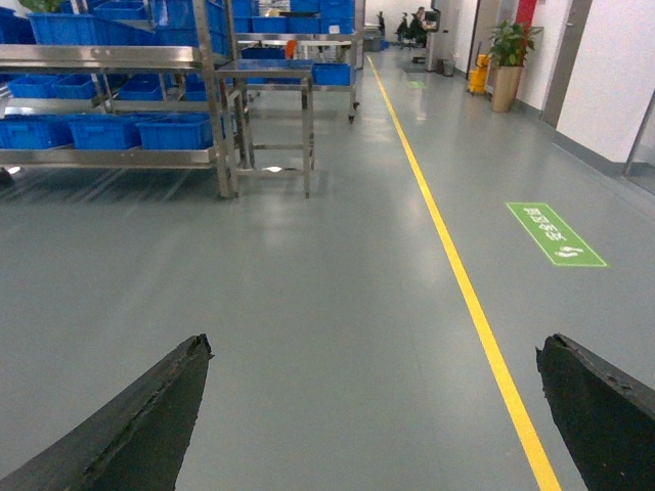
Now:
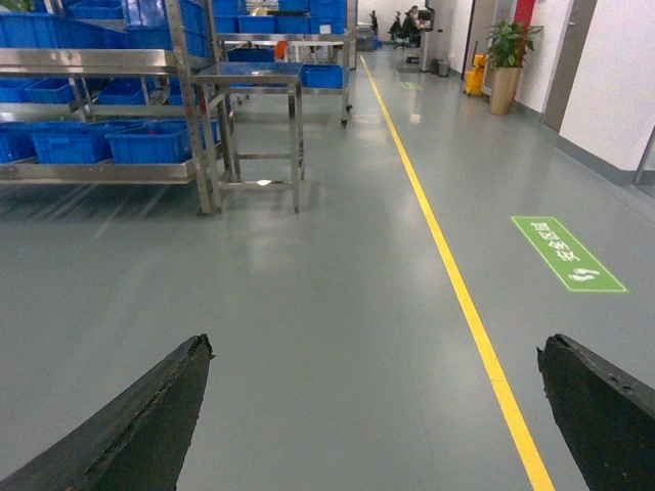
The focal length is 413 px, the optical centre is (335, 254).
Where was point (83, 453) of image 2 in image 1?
on the gripper
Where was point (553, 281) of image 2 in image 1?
[540, 257]
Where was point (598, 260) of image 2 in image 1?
[582, 240]
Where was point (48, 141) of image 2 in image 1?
[84, 129]
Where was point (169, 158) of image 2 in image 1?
[193, 144]
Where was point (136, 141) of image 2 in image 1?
[164, 129]
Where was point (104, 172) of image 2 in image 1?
[134, 157]
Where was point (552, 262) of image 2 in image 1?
[540, 241]
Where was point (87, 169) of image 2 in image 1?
[119, 154]
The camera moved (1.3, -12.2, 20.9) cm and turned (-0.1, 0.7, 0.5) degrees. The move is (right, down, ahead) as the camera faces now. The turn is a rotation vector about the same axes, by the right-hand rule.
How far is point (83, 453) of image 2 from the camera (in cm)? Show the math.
Match in image 1: it moves with the camera, so can't triangulate
Depth ≈ 6.2 cm
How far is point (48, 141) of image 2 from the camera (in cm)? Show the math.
Match in image 1: (84, 129)
Lens distortion: small
With the camera's turn undone = (84, 129) rotated by (0.1, -0.7, -0.5) degrees = (76, 129)
Disparity in x = 76 − 48 = 28 px
Pixels from centre = 76 − 335 = -259 px
Depth = (focal length × move right − pixels from centre × move ahead) ÷ disparity = (413 × 1.3 − (-259) × 20.9) ÷ 28 = (536.9 − (-5413.1)) ÷ 28 = 5950 ÷ 28 = 212.5 cm
